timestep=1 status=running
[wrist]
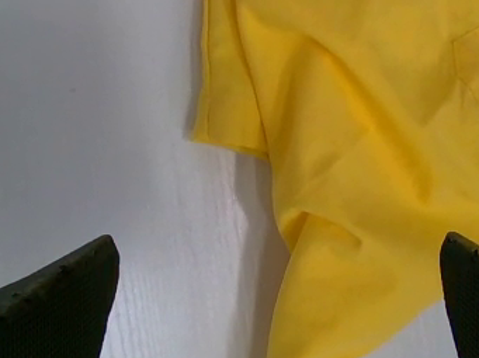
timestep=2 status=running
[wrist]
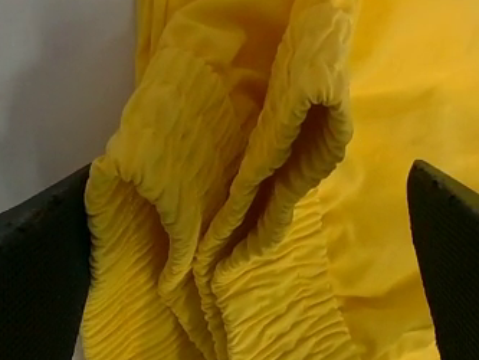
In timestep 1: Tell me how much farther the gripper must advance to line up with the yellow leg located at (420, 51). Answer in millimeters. 154 millimeters more.
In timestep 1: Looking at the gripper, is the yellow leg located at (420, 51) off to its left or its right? My answer: right.
